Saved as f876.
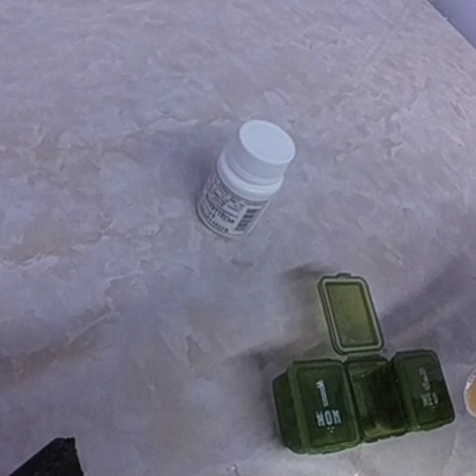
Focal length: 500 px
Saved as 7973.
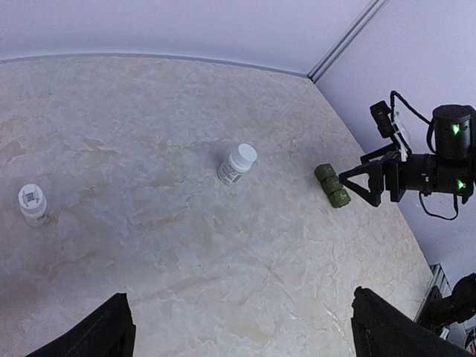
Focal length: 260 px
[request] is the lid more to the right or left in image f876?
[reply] Right.
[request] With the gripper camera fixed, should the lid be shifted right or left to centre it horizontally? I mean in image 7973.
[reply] Right.
